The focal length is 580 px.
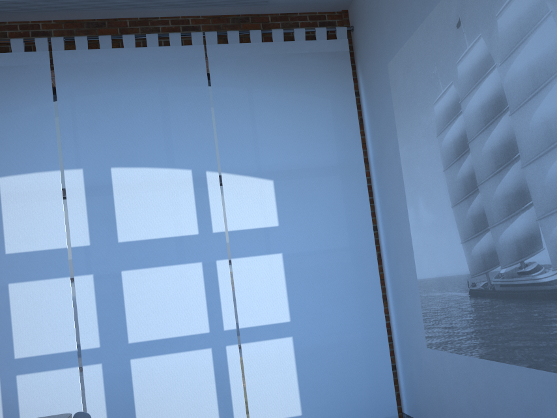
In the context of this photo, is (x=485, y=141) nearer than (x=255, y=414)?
Yes

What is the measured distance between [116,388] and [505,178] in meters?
3.52

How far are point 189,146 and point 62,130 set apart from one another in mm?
1091

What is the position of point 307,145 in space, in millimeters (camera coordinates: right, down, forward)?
(275, -586, 5422)

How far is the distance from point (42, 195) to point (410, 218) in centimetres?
310

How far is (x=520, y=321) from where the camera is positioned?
3.21m

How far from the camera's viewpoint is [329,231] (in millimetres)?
5327

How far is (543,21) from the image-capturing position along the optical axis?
2.83 metres

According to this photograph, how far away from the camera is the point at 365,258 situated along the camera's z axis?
17.5 feet

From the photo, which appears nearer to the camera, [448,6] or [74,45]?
[448,6]

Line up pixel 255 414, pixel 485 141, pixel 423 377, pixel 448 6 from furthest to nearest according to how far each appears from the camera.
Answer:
pixel 255 414, pixel 423 377, pixel 448 6, pixel 485 141

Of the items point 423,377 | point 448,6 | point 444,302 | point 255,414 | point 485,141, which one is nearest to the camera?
point 485,141

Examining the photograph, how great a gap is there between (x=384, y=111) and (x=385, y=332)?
1989 millimetres

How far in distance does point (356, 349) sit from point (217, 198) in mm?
1860

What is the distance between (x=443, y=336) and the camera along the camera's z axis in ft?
13.9

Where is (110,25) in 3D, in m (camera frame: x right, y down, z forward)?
(-1.53, -1.67, 5.43)

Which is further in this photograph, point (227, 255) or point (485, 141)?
point (227, 255)

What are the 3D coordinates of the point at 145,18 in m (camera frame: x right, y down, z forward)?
(-1.22, -1.75, 5.49)

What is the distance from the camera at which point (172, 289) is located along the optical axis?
5027mm

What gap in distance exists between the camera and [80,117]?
16.9ft

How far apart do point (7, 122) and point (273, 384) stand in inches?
126

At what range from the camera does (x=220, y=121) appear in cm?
533

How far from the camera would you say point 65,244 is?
496 centimetres
